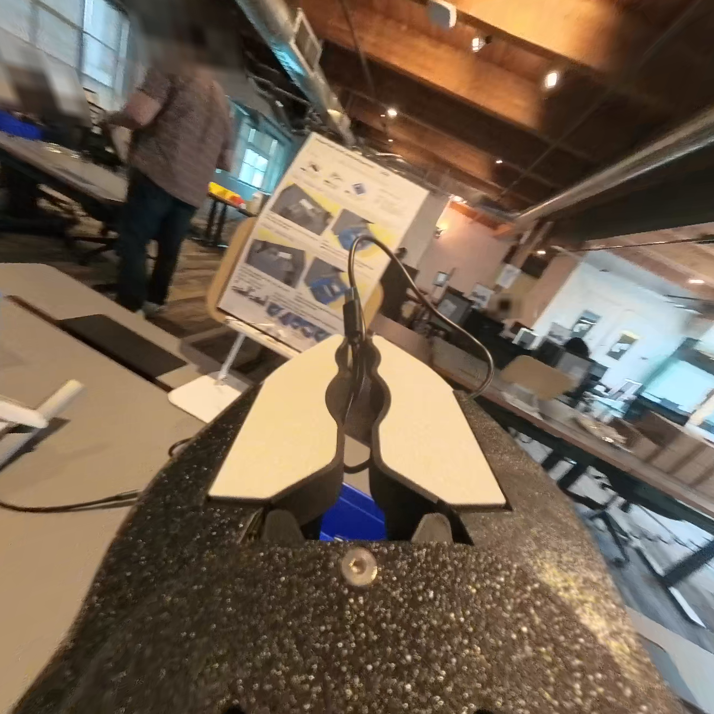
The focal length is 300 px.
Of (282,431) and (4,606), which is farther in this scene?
(4,606)

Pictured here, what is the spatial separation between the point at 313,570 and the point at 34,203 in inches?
158.51

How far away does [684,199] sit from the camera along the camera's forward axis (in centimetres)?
260.0

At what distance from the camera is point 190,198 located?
6.009 feet

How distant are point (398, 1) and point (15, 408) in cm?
498.5

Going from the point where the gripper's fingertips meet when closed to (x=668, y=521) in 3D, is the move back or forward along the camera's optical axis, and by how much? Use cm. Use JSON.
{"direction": "forward", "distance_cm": 300.4}

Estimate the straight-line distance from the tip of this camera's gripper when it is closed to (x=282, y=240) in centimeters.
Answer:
54.9

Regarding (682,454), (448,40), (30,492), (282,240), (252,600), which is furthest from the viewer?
(448,40)

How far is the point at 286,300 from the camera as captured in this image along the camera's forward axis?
2.048 feet

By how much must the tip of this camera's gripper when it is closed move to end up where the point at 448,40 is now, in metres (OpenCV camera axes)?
(1.049, -3.623, 3.298)

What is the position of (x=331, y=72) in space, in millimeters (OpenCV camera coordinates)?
(-421, -4636, 4878)

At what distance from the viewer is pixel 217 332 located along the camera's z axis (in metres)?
2.532

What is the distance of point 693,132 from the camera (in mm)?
1992

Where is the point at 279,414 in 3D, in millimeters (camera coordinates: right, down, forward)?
(-21, 16, 82)

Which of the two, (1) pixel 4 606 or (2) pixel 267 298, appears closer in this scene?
(1) pixel 4 606

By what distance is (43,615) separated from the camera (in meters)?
0.289

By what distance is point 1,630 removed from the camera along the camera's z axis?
0.271 m

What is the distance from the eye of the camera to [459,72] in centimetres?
356.2

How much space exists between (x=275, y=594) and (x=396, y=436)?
0.041 metres

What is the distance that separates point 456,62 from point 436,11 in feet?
4.126

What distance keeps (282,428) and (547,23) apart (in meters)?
3.859

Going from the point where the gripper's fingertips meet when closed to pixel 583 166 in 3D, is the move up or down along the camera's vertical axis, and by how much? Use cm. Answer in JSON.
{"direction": "up", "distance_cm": 263.1}

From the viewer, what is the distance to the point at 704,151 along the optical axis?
248.1 centimetres

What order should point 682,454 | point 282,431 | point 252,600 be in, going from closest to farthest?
1. point 252,600
2. point 282,431
3. point 682,454

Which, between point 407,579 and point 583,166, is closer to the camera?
point 407,579

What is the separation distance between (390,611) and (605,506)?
318.1cm

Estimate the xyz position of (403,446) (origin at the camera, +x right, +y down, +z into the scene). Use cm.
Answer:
(1.1, 2.2, 7.3)
